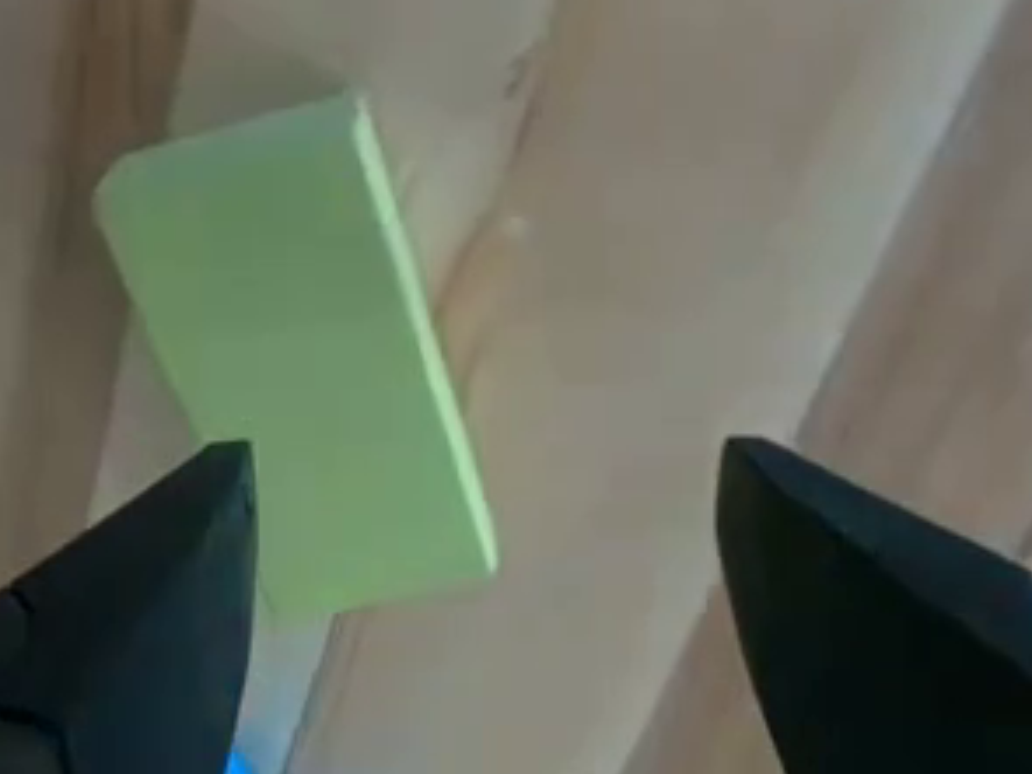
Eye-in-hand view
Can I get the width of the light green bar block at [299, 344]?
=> 2.9cm
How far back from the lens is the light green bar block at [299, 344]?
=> 12.4cm
